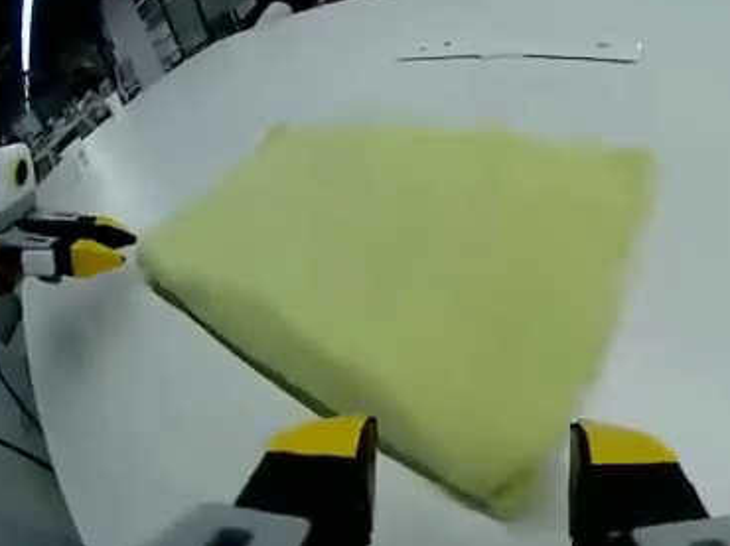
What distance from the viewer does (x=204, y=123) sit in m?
0.614

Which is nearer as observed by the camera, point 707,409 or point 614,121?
point 707,409

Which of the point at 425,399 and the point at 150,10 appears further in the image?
the point at 150,10

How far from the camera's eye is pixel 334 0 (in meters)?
2.236

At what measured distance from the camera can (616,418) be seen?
0.130 m

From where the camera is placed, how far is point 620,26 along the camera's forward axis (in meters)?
0.374

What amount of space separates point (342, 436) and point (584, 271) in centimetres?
13.9

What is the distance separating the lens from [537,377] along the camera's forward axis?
15.4cm

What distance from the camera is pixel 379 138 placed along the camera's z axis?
0.336 metres

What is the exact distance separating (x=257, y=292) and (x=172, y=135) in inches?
21.18

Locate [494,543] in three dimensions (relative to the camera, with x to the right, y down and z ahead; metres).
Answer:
(0.038, 0.097, 0.120)

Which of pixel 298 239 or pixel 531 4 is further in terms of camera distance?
pixel 531 4

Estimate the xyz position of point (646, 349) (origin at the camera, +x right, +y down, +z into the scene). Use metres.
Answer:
(0.113, 0.035, 0.142)

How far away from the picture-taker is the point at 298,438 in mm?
101

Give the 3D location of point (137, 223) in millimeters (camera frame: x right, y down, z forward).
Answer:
(-268, -48, 431)

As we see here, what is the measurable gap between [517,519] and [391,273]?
5.48 inches

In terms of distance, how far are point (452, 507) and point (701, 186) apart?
21.8 cm

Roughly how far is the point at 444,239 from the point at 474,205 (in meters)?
0.031

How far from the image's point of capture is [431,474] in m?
0.148

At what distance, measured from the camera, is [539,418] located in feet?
0.464

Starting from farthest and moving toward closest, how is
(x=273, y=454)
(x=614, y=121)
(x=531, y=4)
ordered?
(x=531, y=4) > (x=614, y=121) > (x=273, y=454)

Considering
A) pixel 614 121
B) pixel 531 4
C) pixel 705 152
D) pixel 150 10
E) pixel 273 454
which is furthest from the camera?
pixel 150 10

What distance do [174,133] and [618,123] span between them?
0.680 m
